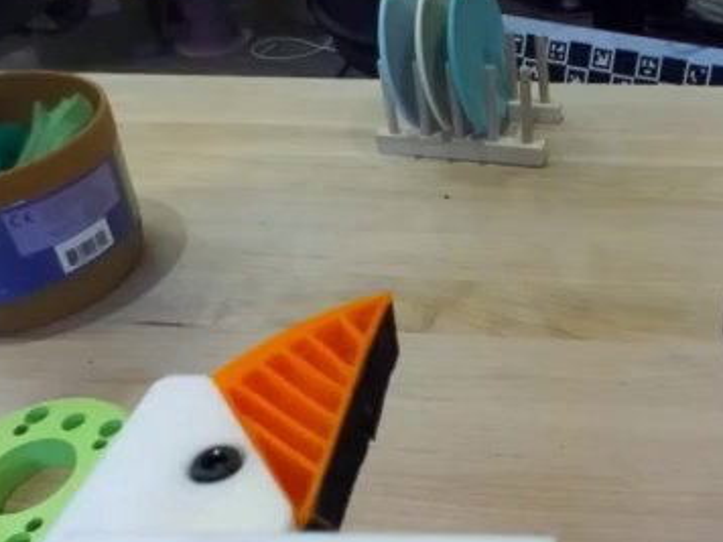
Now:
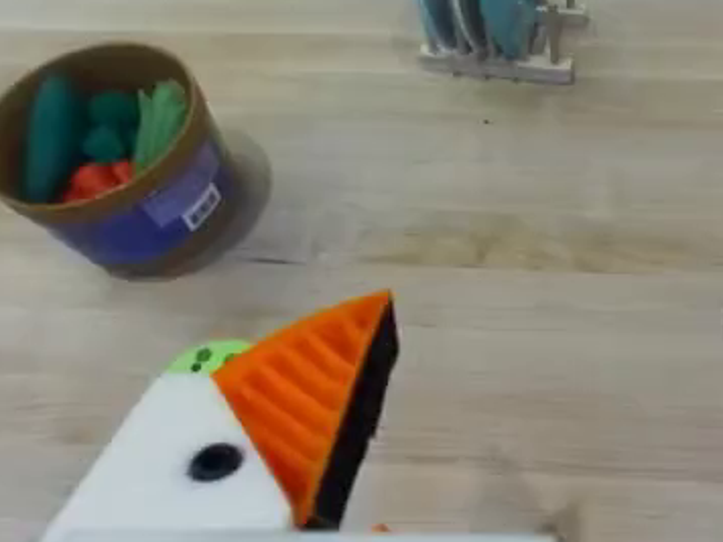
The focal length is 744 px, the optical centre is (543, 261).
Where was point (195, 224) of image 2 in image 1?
[72, 265]
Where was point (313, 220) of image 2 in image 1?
[227, 283]
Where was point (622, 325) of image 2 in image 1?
[606, 396]
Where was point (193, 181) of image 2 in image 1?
[80, 205]
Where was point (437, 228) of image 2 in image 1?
[378, 293]
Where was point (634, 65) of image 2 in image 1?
[612, 154]
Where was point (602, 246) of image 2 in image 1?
[579, 313]
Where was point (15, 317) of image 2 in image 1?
out of view
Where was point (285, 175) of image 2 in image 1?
[203, 241]
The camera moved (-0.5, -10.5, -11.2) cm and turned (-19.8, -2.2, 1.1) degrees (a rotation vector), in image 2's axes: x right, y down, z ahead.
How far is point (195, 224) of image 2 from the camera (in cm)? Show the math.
In image 1: (72, 265)
Lens distortion: small
Corrected for the turn = (72, 265) rotated by (19.8, 2.2, -1.1) degrees = (83, 10)
Parallax in y = 10 − 224 = -214 px
Pixels from centre = 10 − 261 = -251 px
Depth = (focal length × move down − pixels from centre × move ahead) / parallax = (744 × (-10.5) − (-251) × (-11.2)) / (-214) = (-7812 − 2811.2) / (-214) = -10623.2 / (-214) = 49.6 cm
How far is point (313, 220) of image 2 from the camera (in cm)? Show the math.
In image 1: (227, 283)
Lens distortion: small
Corrected for the turn = (227, 283) rotated by (19.8, 2.2, -1.1) degrees = (244, 26)
Parallax in y = 26 − 220 = -194 px
Pixels from centre = 26 − 261 = -235 px
Depth = (focal length × move down − pixels from centre × move ahead) / parallax = (744 × (-10.5) − (-235) × (-11.2)) / (-194) = (-7812 − 2632) / (-194) = -10444 / (-194) = 53.8 cm
